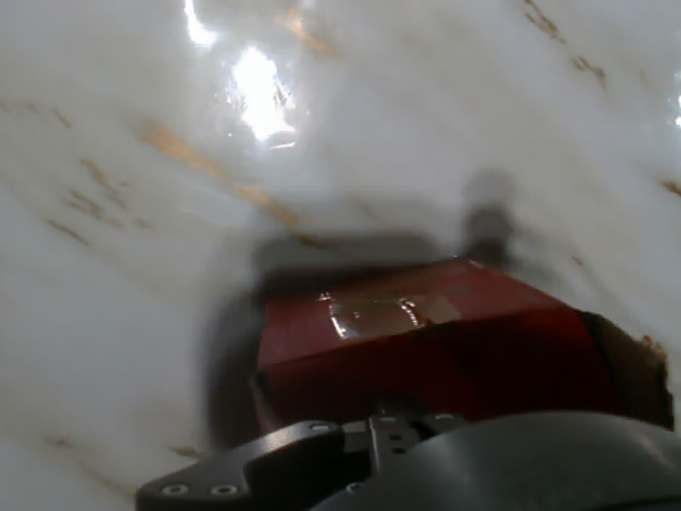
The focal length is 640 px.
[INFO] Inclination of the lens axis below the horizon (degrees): 80 deg
